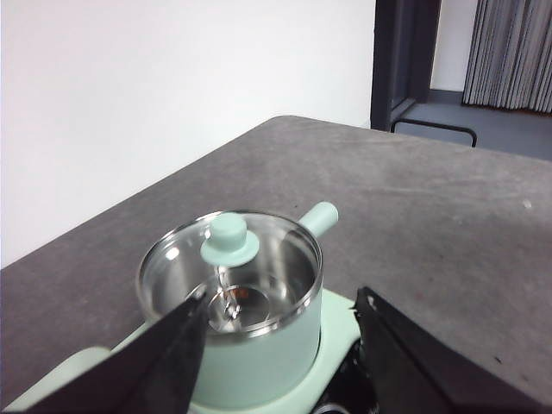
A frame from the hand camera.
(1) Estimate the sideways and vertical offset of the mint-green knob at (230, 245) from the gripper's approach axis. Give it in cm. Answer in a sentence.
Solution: Aligning the claw with the mint-green knob at (230, 245) in gripper coordinates takes 4.3 cm left and 6.9 cm down.
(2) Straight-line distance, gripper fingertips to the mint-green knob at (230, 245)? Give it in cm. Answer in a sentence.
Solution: The mint-green knob at (230, 245) is located 19.8 cm from the end effector's fingertips.
